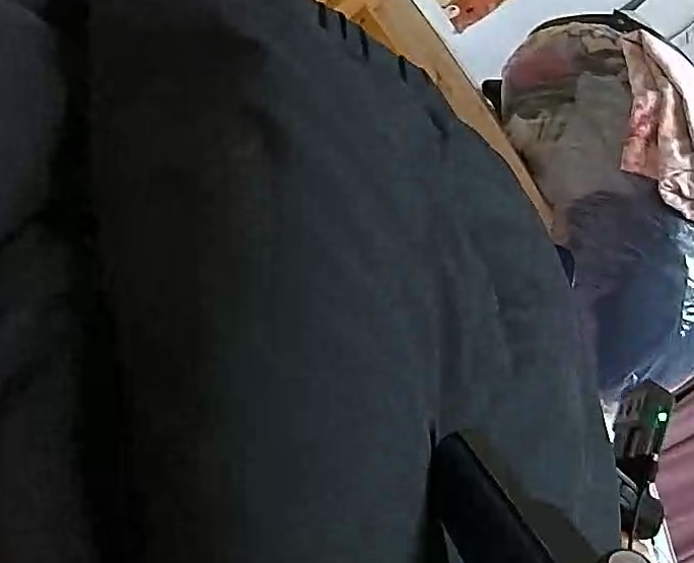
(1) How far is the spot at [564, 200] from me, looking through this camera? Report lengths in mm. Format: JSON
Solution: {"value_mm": 827}
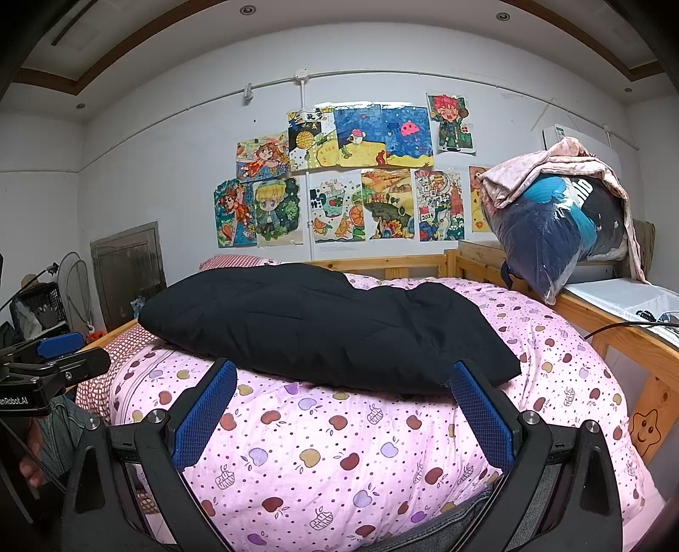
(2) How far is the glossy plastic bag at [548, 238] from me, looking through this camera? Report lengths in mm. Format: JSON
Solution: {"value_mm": 470}
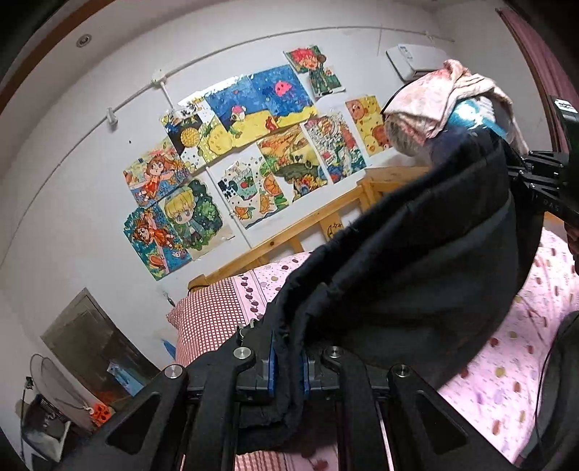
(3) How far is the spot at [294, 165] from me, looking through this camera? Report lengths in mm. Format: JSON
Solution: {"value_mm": 1093}
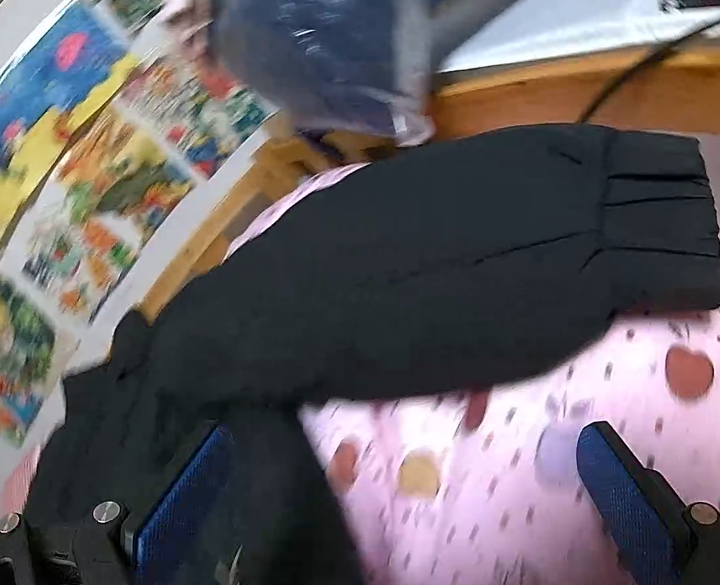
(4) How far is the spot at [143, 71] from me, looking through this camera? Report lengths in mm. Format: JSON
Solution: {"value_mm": 871}
